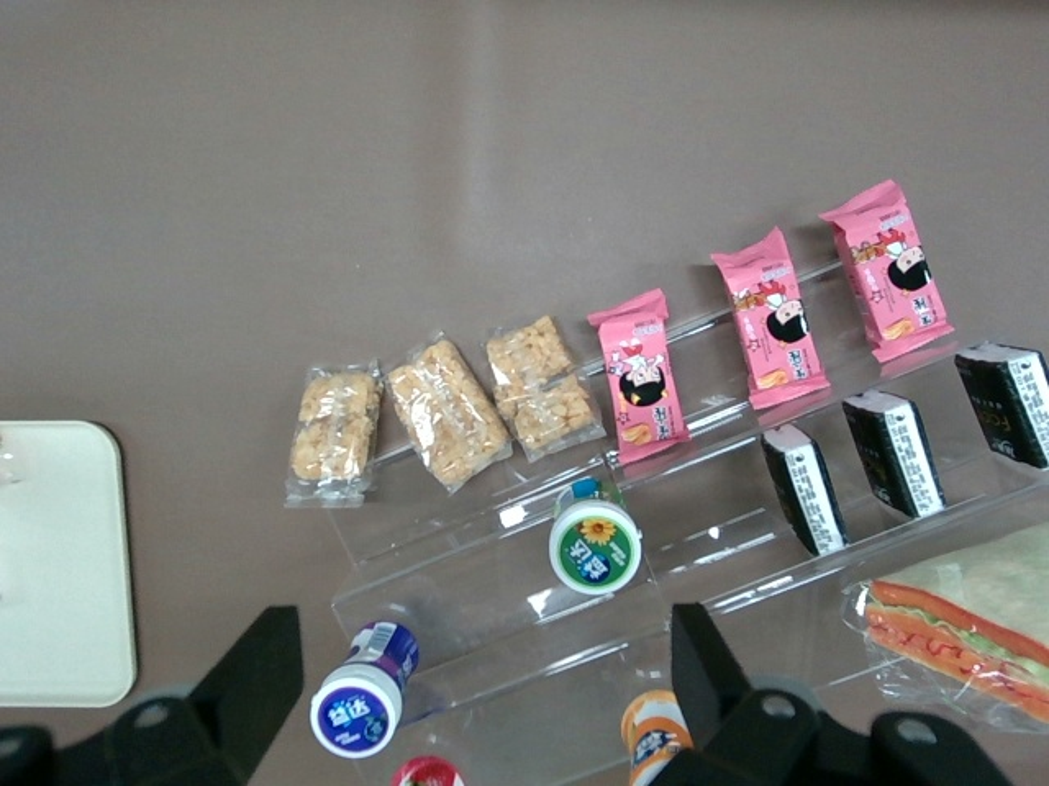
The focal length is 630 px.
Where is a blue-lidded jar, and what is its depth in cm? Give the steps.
Location: (363, 709)
Edge pixels: (329, 751), (411, 632)
Size in pixels = √((411 − 329)² + (751 − 632)²) = 145 px
True size ≈ 9.5 cm
Depth = focal length × true size ÷ size in pixels = 630 × 9.5 ÷ 145 = 41.3 cm
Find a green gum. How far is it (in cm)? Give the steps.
Location: (594, 542)
Edge pixels: (557, 507), (627, 583)
Size in pixels = √((627 − 557)² + (583 − 507)²) = 103 px
True size ≈ 6.2 cm
Depth = focal length × true size ÷ size in pixels = 630 × 6.2 ÷ 103 = 37.9 cm
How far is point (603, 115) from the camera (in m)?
0.513
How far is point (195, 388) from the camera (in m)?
0.551
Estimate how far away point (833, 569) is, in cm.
39.6
